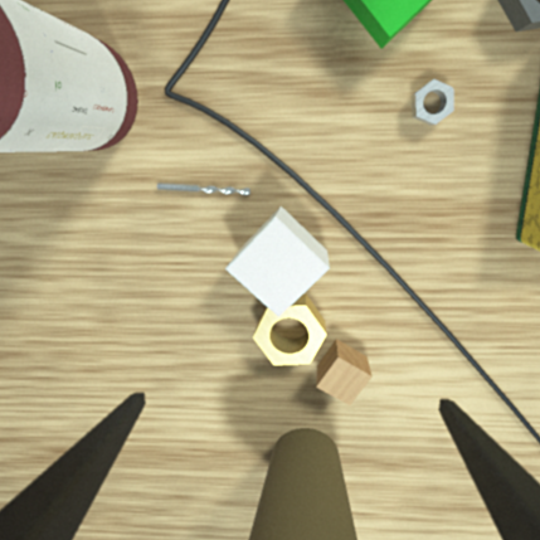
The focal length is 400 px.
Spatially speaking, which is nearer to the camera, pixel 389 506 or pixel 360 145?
pixel 360 145

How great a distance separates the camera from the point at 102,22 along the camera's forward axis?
222 mm

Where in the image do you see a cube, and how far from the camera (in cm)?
[280, 262], 21.0 cm

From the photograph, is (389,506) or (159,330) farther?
(389,506)

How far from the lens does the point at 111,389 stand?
292 millimetres

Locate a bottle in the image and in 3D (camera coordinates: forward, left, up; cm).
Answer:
[23,76], at (14.3, 8.4, 6.7)

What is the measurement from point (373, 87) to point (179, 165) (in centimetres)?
11.8

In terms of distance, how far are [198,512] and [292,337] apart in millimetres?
169

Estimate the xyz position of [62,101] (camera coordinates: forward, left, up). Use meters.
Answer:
(0.167, 0.083, 0.068)

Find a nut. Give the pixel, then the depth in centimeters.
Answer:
[291, 346], 25.5 centimeters

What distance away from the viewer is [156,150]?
23.9cm

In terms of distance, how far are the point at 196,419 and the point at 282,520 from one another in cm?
10.5

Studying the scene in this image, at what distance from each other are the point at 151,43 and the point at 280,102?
76mm

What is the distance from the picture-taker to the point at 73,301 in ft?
0.899

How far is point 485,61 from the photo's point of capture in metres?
0.207

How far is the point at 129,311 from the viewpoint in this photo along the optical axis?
272 millimetres

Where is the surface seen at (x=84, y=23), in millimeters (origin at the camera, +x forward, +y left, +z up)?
(223, 100, 134)

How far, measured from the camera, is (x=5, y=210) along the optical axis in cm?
26.0

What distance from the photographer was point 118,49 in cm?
22.5
